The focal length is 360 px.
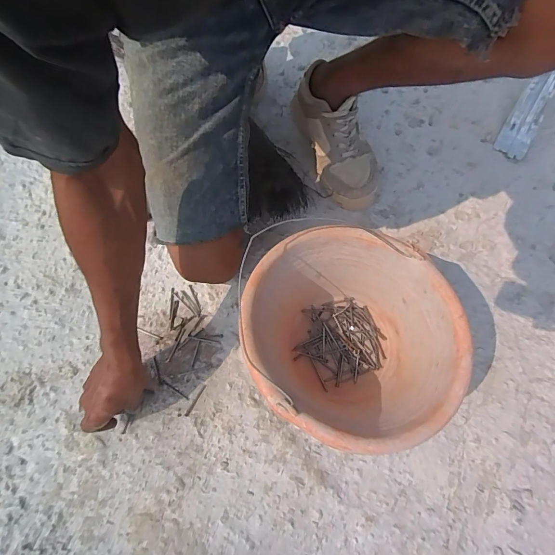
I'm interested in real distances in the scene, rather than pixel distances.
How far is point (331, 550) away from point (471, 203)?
0.60m

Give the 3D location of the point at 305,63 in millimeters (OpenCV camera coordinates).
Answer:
(60, -464, 775)

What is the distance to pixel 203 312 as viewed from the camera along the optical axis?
59.5 cm

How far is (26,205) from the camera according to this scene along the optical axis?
2.159 feet

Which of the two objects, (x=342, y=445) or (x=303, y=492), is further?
(x=303, y=492)

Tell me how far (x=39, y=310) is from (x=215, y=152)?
0.39m

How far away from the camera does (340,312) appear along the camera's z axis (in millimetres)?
575

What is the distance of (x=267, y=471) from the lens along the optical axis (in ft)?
1.67

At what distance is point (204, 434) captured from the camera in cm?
52.9

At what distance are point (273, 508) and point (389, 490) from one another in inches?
6.54

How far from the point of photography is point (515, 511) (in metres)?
0.49

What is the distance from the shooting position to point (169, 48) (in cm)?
43.1

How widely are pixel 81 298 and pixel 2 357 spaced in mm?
143

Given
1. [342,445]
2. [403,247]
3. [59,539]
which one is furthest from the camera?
[59,539]

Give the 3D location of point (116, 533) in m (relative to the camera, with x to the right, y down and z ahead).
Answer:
(-0.221, 0.352, 0.491)

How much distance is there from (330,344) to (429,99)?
0.54 metres

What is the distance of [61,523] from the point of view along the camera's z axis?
496mm

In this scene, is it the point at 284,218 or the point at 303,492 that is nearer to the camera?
the point at 303,492

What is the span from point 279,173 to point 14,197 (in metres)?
0.50

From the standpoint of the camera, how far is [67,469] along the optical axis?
1.679ft

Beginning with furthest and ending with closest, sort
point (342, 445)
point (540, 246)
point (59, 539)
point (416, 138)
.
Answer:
point (416, 138), point (540, 246), point (59, 539), point (342, 445)

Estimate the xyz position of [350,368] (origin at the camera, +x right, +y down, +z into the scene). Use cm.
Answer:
(11.2, 14.0, 54.9)
